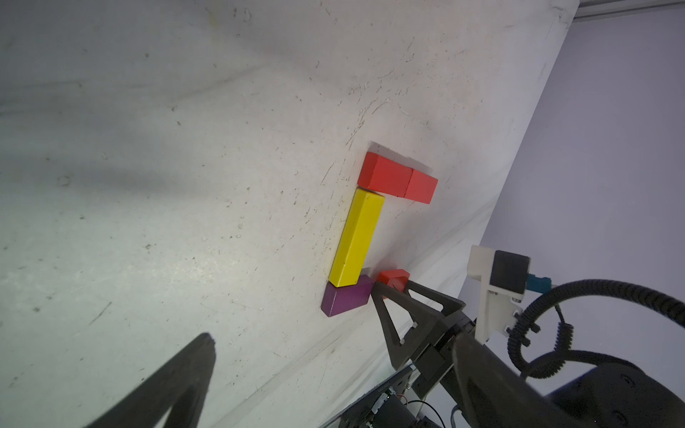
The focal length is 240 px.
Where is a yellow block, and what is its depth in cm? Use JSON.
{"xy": [367, 202], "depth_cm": 21.6}
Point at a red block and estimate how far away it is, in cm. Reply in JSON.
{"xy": [384, 176], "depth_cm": 21.6}
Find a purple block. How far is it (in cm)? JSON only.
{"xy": [348, 297], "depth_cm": 24.5}
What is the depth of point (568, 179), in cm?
47.4
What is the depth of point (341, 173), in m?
0.202
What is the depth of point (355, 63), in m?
0.174
